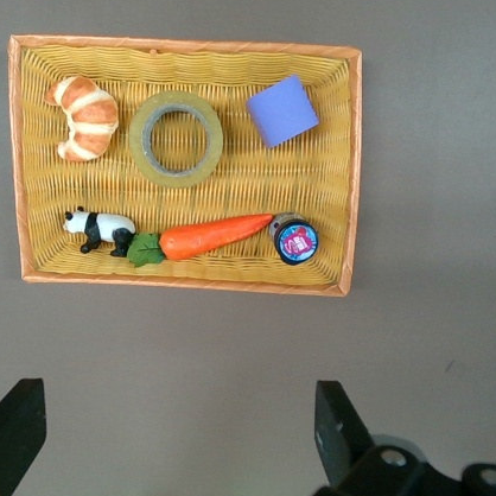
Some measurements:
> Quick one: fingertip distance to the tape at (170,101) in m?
0.430 m
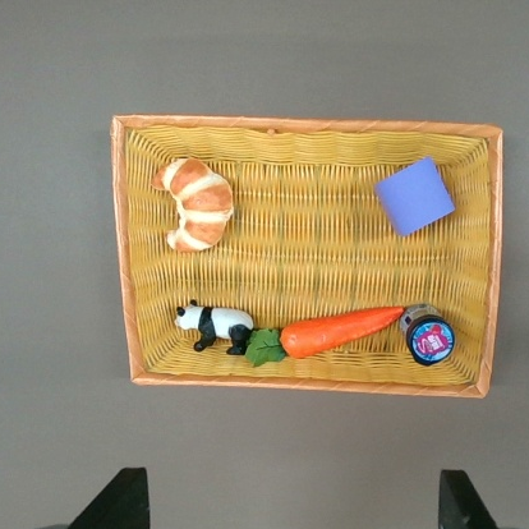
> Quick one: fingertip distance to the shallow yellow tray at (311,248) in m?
0.430 m
